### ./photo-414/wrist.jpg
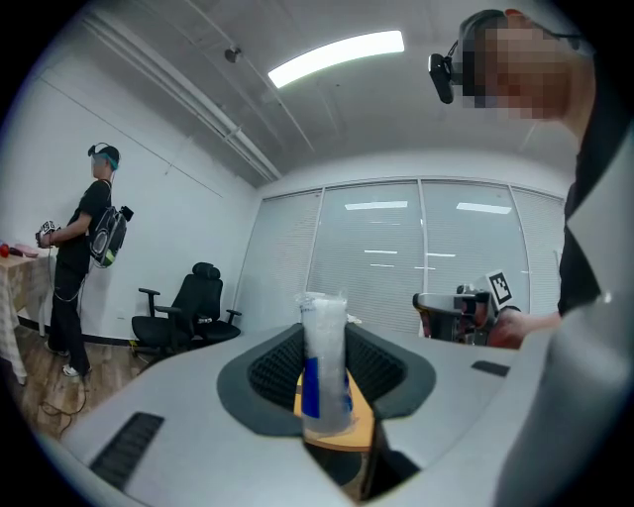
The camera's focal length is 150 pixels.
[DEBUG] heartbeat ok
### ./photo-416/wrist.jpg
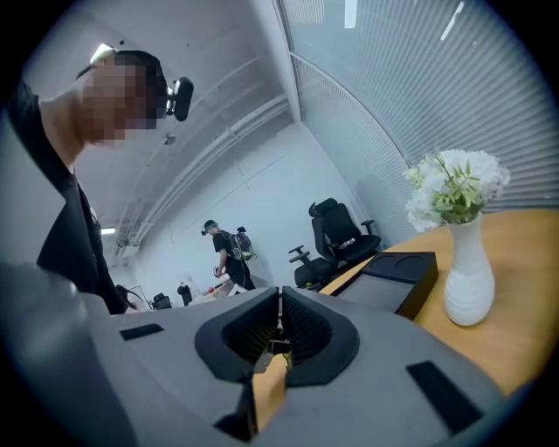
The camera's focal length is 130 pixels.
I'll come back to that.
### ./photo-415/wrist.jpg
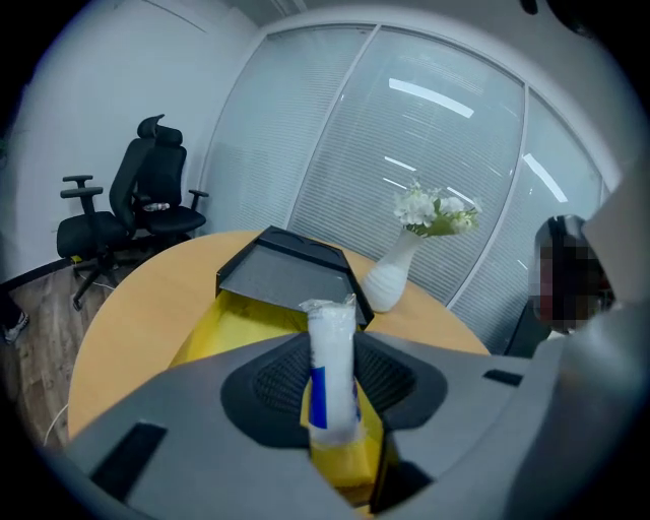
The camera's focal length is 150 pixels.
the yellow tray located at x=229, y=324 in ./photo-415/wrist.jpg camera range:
18 cm.
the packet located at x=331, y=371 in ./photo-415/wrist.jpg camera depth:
9 cm.
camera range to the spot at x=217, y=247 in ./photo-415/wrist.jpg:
33 cm.
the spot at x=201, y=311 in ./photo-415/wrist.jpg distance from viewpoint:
18 cm.
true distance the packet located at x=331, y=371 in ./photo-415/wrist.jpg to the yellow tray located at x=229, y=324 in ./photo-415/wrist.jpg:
16 cm.
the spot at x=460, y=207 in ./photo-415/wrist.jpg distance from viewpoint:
22 cm.
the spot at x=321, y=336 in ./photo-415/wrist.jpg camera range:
10 cm.
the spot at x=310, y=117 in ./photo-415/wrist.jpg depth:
72 cm.
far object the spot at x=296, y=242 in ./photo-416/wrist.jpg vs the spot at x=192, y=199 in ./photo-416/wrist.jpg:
The spot at x=192, y=199 in ./photo-416/wrist.jpg.
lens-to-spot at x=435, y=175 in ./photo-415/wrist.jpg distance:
62 cm.
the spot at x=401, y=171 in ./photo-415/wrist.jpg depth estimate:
67 cm.
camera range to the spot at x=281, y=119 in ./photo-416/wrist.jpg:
209 cm.
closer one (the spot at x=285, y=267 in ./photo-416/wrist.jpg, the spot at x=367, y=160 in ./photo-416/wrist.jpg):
The spot at x=367, y=160 in ./photo-416/wrist.jpg.
